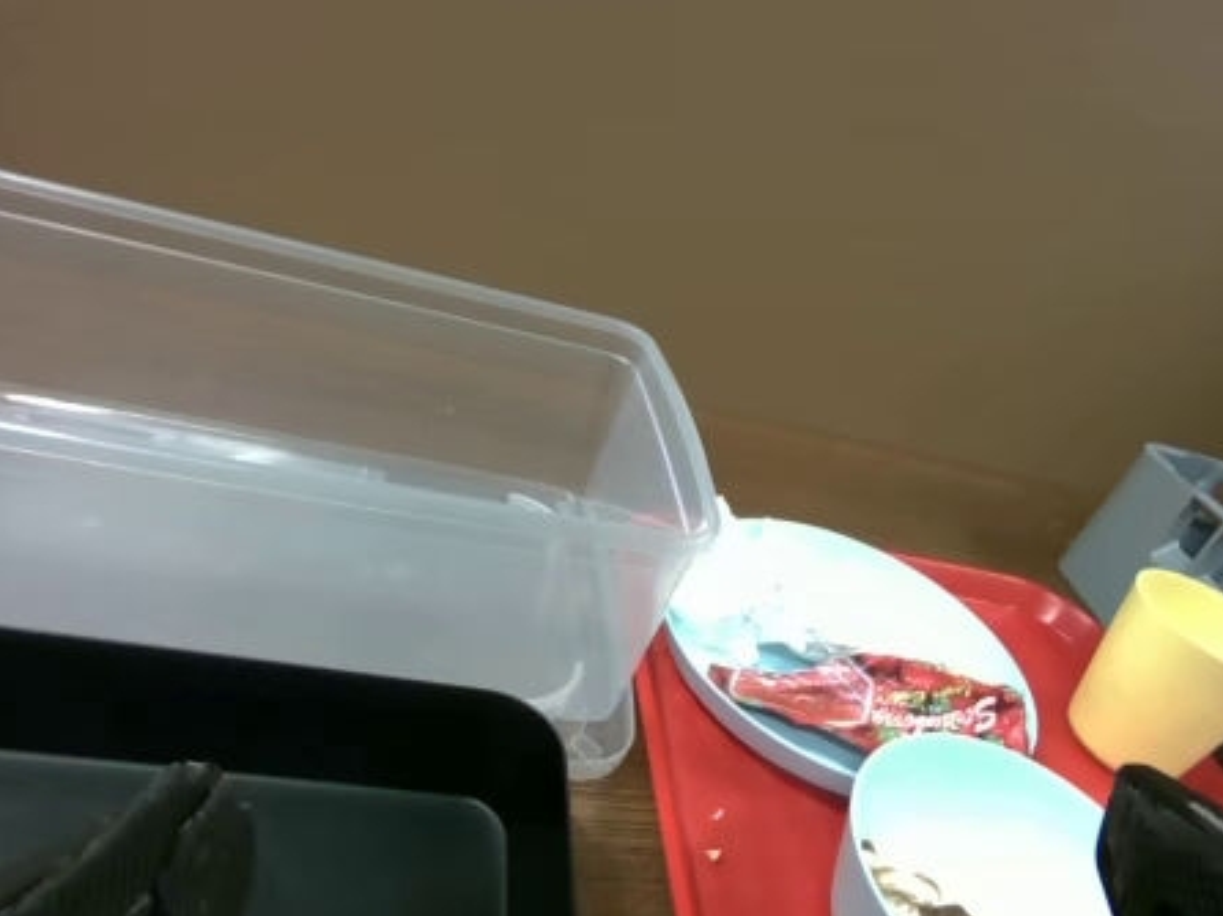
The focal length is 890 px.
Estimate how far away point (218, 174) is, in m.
0.512
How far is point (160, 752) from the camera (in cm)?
26.4
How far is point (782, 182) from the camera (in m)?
0.579
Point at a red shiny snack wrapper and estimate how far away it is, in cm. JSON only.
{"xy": [873, 697], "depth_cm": 37.3}
